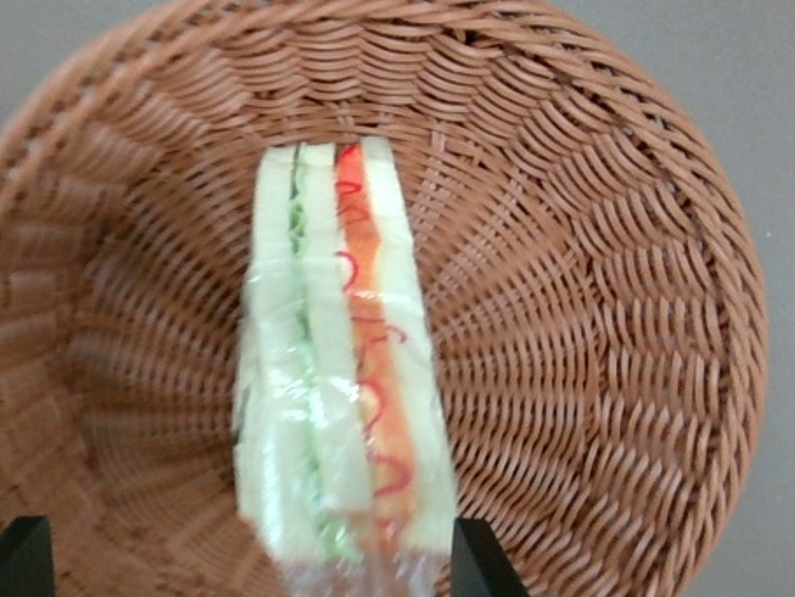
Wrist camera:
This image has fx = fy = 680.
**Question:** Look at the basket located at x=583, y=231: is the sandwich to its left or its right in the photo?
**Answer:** Left.

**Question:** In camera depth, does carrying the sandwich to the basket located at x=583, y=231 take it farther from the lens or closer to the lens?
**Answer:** Farther.

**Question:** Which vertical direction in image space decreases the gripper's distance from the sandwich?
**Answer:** Up.

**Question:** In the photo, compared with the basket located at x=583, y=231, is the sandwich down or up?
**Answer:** Down.

